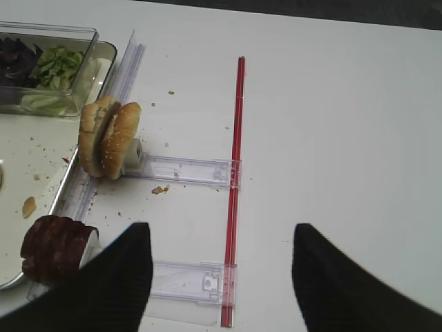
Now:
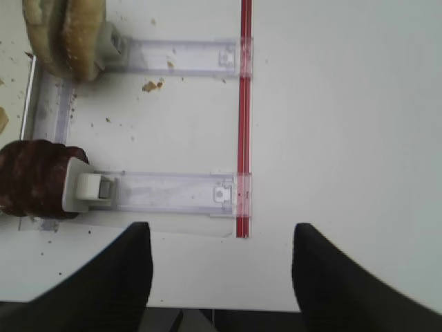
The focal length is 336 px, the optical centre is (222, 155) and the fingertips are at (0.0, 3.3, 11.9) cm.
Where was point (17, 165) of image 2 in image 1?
[47, 232]
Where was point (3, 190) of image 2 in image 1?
[31, 252]
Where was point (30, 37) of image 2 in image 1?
[80, 140]
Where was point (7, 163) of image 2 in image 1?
[41, 229]
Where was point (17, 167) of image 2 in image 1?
[47, 233]
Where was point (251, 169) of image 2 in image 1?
[236, 261]
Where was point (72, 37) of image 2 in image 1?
[111, 142]
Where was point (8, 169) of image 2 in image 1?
[39, 235]
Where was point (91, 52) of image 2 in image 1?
[123, 155]
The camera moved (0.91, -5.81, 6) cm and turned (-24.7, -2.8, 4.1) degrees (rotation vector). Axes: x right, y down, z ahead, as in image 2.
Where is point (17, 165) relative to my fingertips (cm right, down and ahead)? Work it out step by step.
In image 1: (47, 232)
Lens distortion: small
Without the rotation = (47, 232) rotated by (24.7, 2.8, -4.1) degrees = (70, 96)
Disparity in y = 96 - 165 = -69 px
Pixels from centre = 96 - 155 = -59 px
Depth = (focal length × move down - pixels from centre × move ahead) / disparity = (336 × (-5.81) - (-59) × 6) / (-69) = (-1952.16 - (-354)) / (-69) = -1598.16 / (-69) = 23.2 cm
Right of the camera ≈ -14.0 cm
Down from the camera ≈ 0.7 cm
Offset = (right, down, depth) - fingertips = (-14.0, 0.7, 23.2) - (0.0, 3.3, 11.9) = (-14.0, -2.6, 11.3) cm
If I closed now, would that point be between the fingertips? no
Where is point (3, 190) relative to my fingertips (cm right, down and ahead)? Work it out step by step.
In image 1: (31, 252)
Lens distortion: small
Without the rotation = (31, 252) rotated by (24.7, 2.8, -4.1) degrees = (60, 116)
Disparity in y = 116 - 190 = -74 px
Pixels from centre = 116 - 155 = -39 px
Depth = (focal length × move down - pixels from centre × move ahead) / disparity = (336 × (-5.81) - (-39) × 6) / (-74) = (-1952.16 - (-234)) / (-74) = -1718.16 / (-74) = 23.2 cm
Right of the camera ≈ -14.9 cm
Down from the camera ≈ 2.4 cm
Offset = (right, down, depth) - fingertips = (-14.9, 2.4, 23.2) - (0.0, 3.3, 11.9) = (-14.9, -0.9, 11.3) cm
If I closed now, would that point be between the fingertips? no
